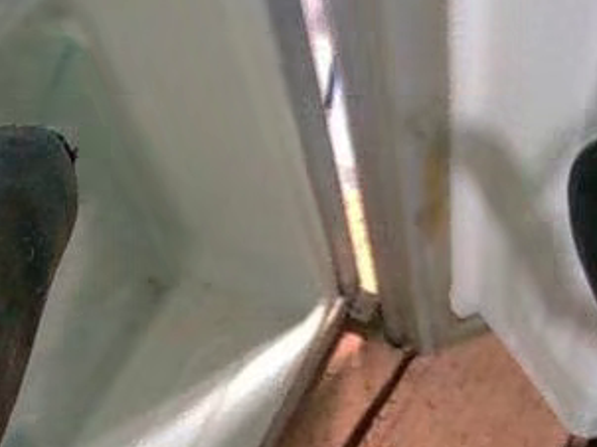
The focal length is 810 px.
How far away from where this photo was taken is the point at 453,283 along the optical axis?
0.38 meters

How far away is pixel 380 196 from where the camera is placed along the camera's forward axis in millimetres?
326

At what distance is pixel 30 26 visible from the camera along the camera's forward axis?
277 mm

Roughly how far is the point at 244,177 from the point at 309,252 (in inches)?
2.39

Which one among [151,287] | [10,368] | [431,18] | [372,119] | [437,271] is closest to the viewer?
[10,368]

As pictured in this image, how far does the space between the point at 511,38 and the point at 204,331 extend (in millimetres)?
265

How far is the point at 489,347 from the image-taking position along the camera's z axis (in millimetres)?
460

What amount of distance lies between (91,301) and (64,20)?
0.521 ft

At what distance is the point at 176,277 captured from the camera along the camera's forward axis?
0.45m

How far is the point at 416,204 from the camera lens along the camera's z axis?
320 millimetres

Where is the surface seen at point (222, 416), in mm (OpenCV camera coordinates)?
(-38, 95, 412)

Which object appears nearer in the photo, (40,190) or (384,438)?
(40,190)

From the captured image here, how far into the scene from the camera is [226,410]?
41.4 cm

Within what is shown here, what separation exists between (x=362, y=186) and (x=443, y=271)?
6.8cm

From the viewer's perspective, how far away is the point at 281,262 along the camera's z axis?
414 mm

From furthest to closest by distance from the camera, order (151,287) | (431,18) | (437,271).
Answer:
(151,287), (437,271), (431,18)

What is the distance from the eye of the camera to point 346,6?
0.23 m

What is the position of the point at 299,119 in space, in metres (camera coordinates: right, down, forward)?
(0.000, -0.040, 0.303)

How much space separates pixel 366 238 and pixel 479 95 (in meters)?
0.13

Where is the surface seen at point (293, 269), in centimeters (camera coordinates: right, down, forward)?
(-0.3, 2.3, 41.4)

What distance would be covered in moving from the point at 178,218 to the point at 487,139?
20.5 cm

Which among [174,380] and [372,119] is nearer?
[372,119]

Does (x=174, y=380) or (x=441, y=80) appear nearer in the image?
(x=441, y=80)
